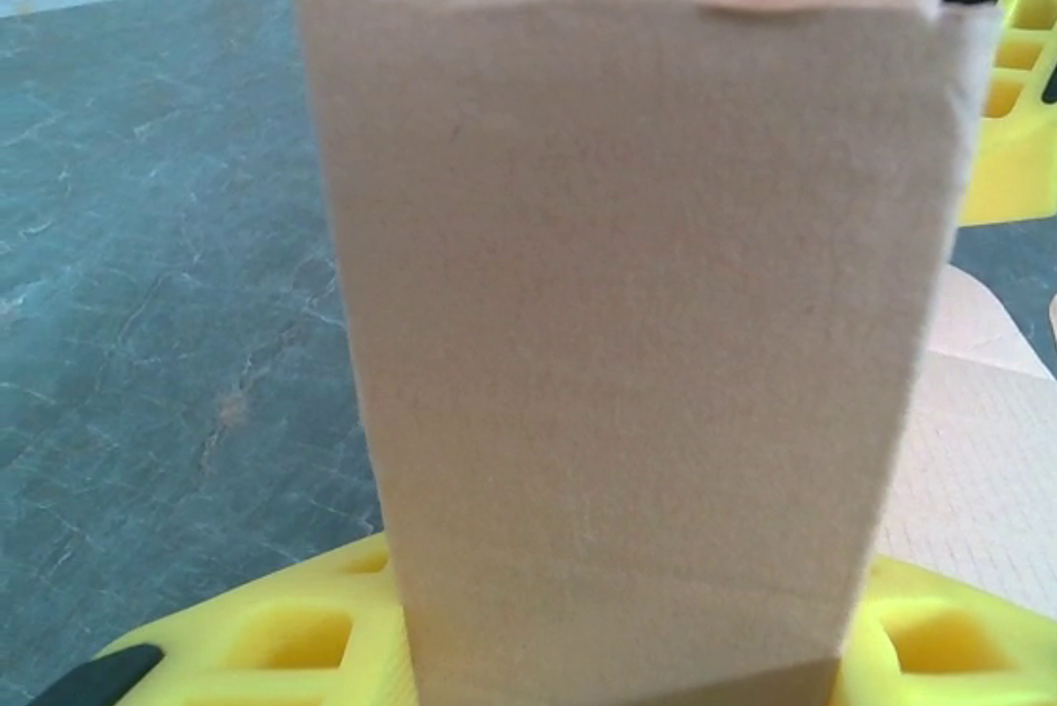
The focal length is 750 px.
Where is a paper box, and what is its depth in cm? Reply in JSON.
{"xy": [649, 128], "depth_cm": 4.6}
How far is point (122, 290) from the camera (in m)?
0.322
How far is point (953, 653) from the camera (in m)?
0.064
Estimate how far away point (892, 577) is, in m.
0.075
